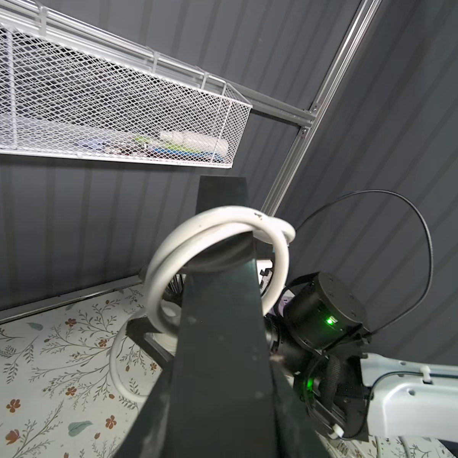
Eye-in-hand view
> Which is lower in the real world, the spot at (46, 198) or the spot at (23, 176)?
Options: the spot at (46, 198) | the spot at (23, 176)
the spot at (46, 198)
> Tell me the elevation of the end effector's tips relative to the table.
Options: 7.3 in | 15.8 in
15.8 in
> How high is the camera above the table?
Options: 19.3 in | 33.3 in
19.3 in
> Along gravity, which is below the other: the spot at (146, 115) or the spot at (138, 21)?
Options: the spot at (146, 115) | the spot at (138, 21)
the spot at (146, 115)
